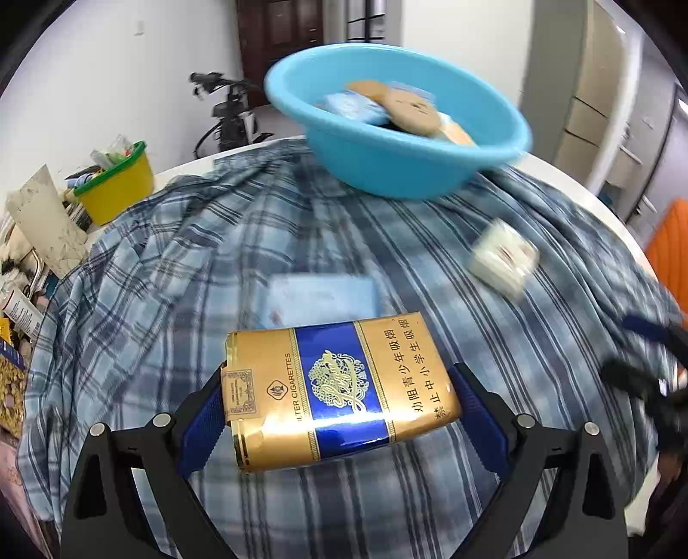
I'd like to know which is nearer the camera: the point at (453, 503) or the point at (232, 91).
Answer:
the point at (453, 503)
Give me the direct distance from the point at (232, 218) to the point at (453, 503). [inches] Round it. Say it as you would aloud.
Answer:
thirteen inches
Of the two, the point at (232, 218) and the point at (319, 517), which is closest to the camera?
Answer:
the point at (319, 517)
